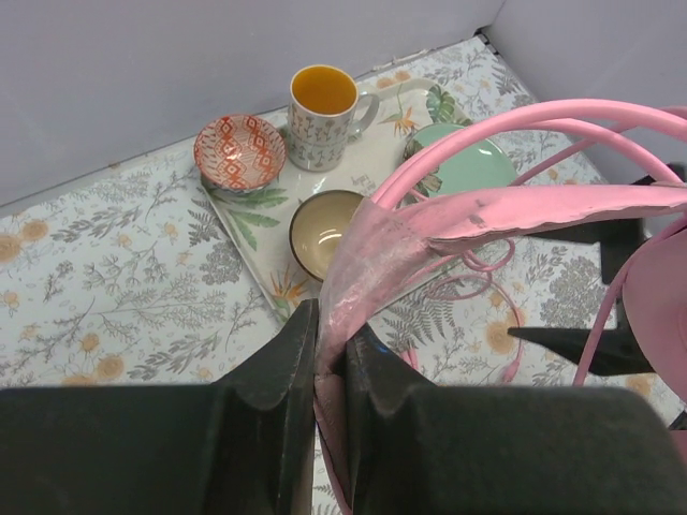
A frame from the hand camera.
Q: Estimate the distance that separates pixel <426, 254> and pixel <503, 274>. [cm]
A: 57.0
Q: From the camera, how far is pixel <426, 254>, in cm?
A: 10.8
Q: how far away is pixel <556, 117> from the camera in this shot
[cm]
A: 13.7
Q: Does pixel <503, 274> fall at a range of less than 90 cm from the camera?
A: yep
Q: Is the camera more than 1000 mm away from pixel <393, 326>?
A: nope
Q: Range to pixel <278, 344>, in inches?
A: 4.0
